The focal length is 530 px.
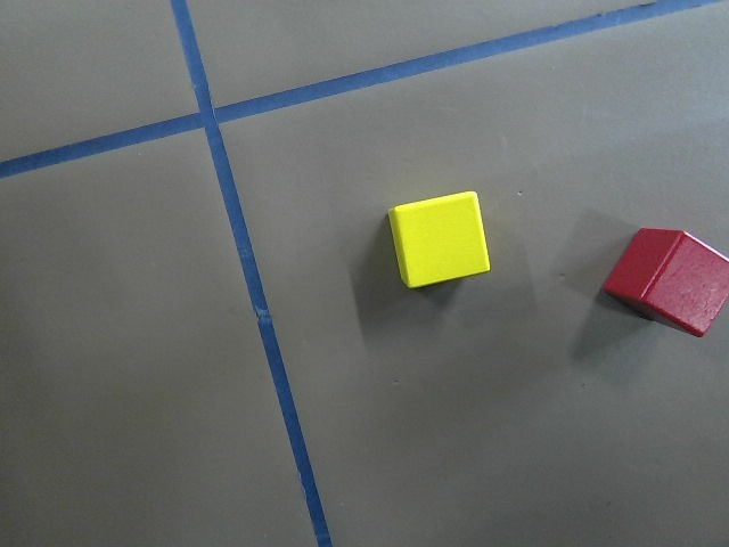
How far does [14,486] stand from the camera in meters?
0.363

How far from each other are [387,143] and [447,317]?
124 millimetres

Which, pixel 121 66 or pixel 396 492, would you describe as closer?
pixel 121 66

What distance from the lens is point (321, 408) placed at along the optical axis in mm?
366

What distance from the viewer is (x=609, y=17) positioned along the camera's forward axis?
347 millimetres

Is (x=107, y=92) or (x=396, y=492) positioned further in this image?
(x=396, y=492)

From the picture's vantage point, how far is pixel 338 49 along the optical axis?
34.3 cm

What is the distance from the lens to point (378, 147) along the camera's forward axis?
35.0 cm

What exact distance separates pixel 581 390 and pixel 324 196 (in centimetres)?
22.4

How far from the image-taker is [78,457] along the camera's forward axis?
36.2 cm

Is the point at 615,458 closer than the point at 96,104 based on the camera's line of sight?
No

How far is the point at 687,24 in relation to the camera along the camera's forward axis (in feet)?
1.145

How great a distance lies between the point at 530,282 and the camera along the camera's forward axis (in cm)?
36.3

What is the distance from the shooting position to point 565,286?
36.4cm

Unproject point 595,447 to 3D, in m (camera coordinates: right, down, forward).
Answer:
(0.163, 0.121, 0.376)

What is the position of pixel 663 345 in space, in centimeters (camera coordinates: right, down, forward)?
(20.9, 4.8, 37.0)

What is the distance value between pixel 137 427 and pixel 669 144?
40.9cm

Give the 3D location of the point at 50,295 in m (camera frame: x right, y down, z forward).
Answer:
(-0.209, 0.013, 0.351)

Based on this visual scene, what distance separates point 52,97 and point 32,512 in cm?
28.1

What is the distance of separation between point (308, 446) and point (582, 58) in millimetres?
320

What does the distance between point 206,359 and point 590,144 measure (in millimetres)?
296
